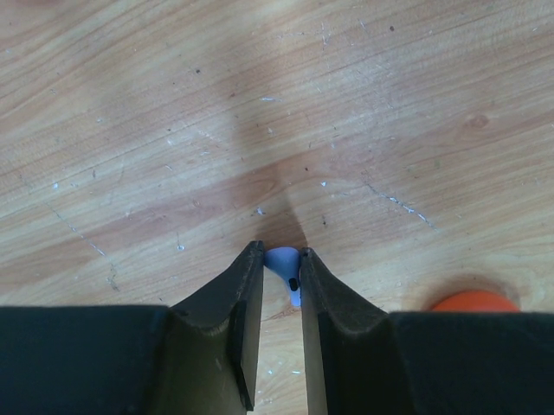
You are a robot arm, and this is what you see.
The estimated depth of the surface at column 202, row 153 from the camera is 13.4 centimetres.
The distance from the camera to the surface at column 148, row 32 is 11.8 centimetres.
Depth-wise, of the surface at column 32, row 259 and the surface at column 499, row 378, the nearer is the surface at column 499, row 378.
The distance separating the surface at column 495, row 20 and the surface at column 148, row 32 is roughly 12.2 centimetres.
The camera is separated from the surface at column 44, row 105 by 12.6 centimetres.
